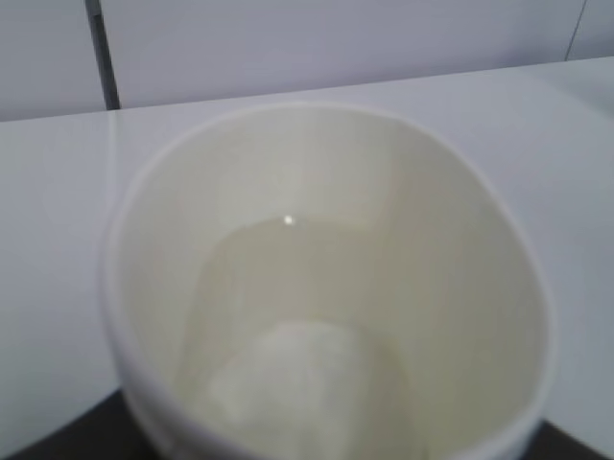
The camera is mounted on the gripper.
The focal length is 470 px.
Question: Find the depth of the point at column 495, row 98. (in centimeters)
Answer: 33.9 cm

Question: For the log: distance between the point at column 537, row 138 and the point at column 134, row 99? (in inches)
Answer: 9.9 in

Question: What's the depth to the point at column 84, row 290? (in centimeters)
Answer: 16.8 cm

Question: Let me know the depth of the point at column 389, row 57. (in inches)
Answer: 14.2 in

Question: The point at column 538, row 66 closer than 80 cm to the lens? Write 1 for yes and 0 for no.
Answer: 1

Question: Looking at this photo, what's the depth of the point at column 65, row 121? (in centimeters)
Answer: 27.8 cm

